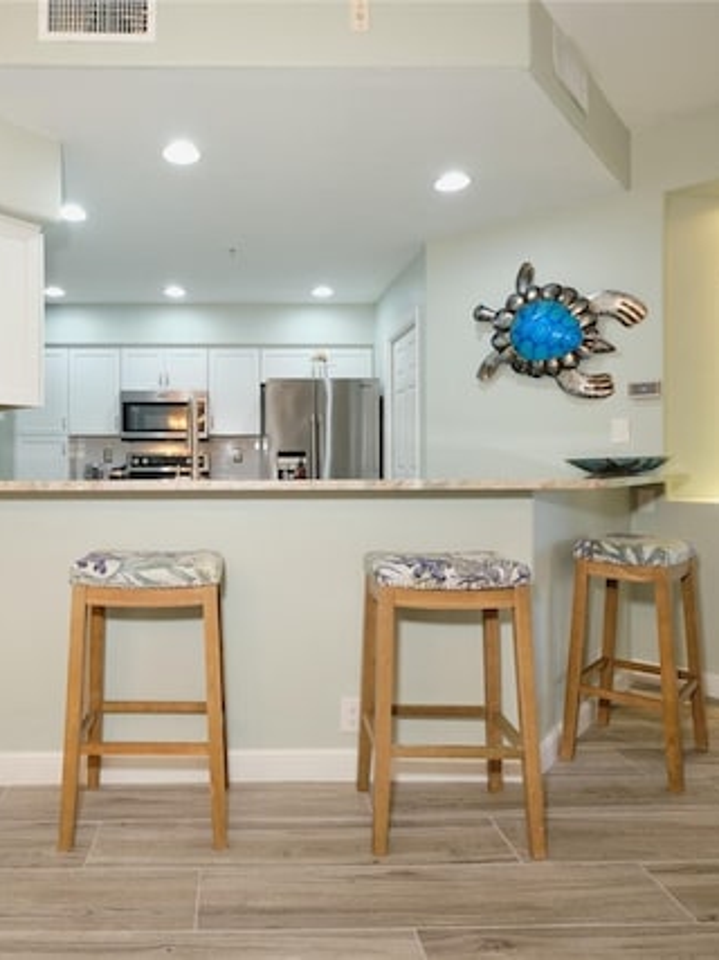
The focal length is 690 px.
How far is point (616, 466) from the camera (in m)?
2.56
